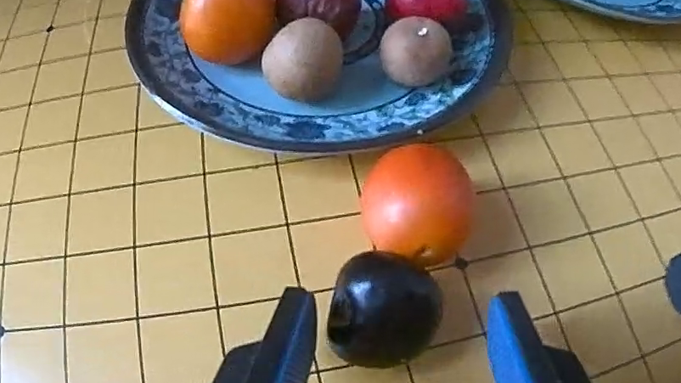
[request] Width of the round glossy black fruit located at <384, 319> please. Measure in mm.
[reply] Probably around 25 mm.
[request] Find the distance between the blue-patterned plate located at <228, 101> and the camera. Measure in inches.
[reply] 6.4 in.
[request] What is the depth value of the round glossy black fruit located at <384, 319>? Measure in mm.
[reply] I'd estimate 112 mm.
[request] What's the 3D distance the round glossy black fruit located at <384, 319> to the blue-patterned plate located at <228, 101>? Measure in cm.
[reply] Just about 9.2 cm.
